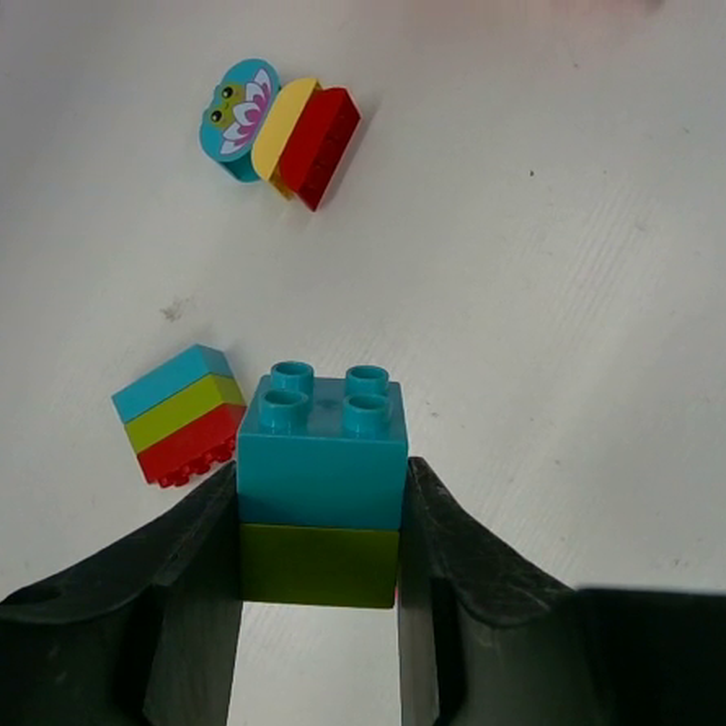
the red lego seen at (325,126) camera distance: 0.351 m
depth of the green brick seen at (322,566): 0.126 m
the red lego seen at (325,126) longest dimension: 0.063 m
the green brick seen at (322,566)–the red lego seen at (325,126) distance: 0.292 m
